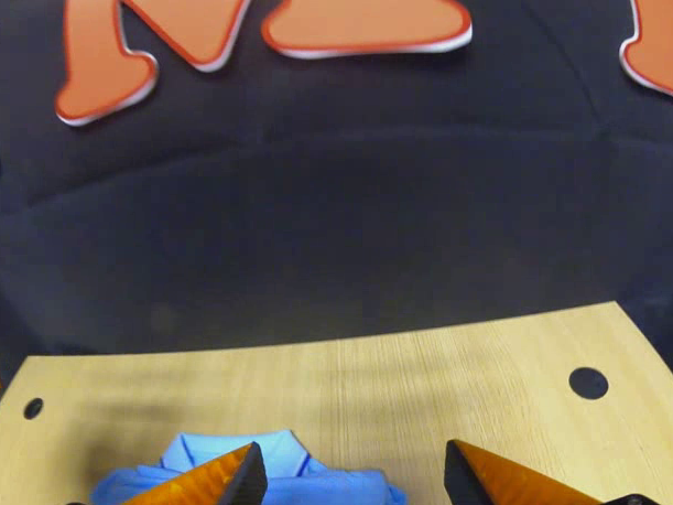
Q1. Estimate the real-world distance between the surface at [412, 138] and the wooden table located at [411, 390]. Answer in meters.
A1. 0.309 meters.

Q2. Estimate the real-world distance between the surface at [540, 286] and the surface at [549, 407]. Answer in meters.
A2. 0.175 meters.

Q3. Estimate the real-world distance between the surface at [557, 192] and the surface at [404, 230]. Answer in meters.
A3. 0.168 meters.

Q4. Estimate the real-world distance between the surface at [318, 444] and the surface at [260, 283]. Answer in meters.
A4. 0.212 meters.

Q5. From the camera's viewpoint, is the surface at [557, 192] closer in than the surface at [540, 286]? (Y/N)
A5. Y.

Q6. Determine whether the wooden table located at [411, 390] is positioned at a distance of less than 0.9 meters from the camera. (Y/N)
A6. Y.

Q7. How far from the camera would you say the surface at [260, 283] is, in meters?
A7. 0.387 meters.

